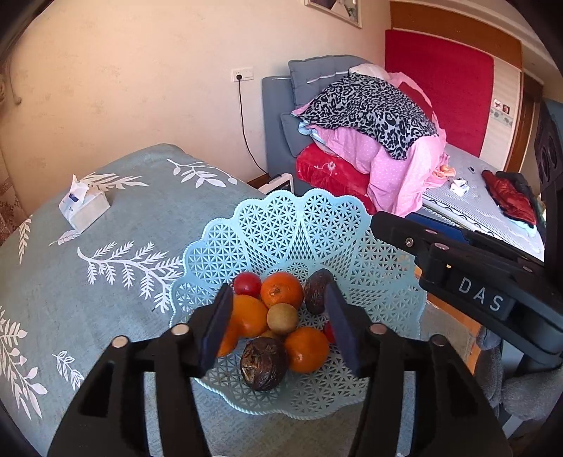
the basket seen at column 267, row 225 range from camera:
0.247m
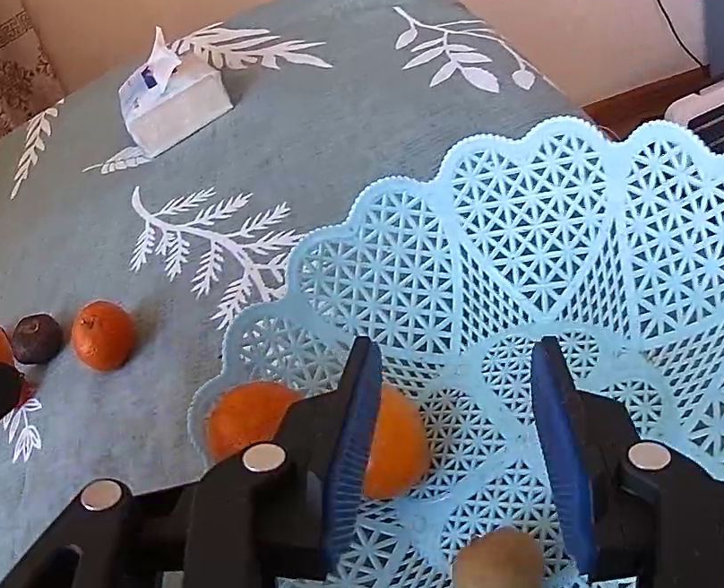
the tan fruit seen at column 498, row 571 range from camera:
0.137m
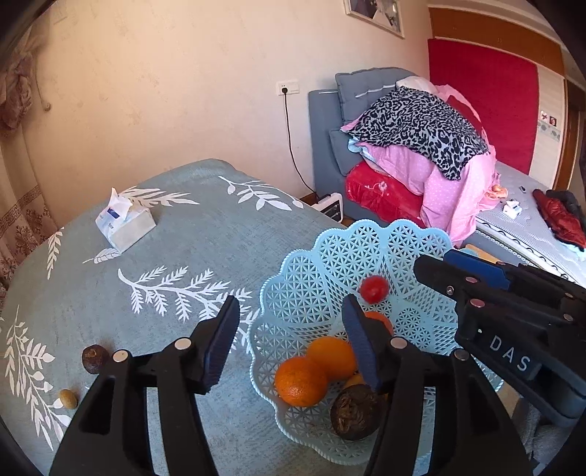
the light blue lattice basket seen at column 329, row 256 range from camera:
0.227m
